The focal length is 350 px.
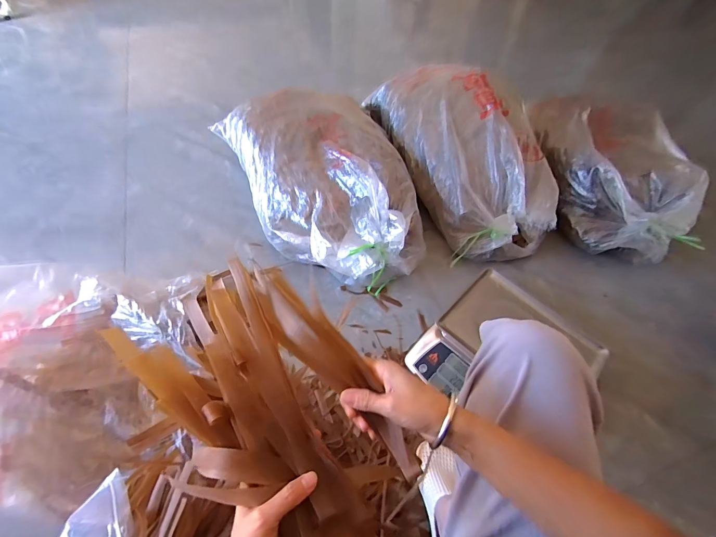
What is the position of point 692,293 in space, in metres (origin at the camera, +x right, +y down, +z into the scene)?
(0.968, 0.073, 1.023)

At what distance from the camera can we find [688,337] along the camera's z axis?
97.9cm

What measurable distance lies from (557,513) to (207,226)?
41.49 inches

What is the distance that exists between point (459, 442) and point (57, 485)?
71.7cm

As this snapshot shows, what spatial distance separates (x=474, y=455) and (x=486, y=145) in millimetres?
930

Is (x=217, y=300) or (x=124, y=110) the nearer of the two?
(x=217, y=300)

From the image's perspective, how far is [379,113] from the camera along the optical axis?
131.3 centimetres

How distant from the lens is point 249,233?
107.6 centimetres

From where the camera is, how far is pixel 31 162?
116.3 cm

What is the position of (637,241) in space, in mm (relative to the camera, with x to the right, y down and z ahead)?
(822, -80, 1043)

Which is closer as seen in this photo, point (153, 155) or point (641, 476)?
point (641, 476)

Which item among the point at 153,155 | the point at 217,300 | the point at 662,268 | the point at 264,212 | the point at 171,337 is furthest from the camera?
the point at 153,155

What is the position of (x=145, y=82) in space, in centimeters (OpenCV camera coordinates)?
(-90.3, -78.8, 150.4)

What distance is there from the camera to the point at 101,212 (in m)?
1.060

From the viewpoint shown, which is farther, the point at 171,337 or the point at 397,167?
the point at 397,167

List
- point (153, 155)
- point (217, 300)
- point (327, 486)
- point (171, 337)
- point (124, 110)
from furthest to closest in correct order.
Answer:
point (124, 110)
point (153, 155)
point (171, 337)
point (217, 300)
point (327, 486)

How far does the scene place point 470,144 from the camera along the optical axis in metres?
1.060

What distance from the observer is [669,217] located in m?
1.004

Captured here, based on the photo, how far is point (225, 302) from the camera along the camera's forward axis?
421 millimetres

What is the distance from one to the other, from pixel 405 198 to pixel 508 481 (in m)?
0.725

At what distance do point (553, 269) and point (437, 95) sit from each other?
649mm

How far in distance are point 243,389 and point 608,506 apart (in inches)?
14.06

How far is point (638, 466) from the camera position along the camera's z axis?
76.9 cm
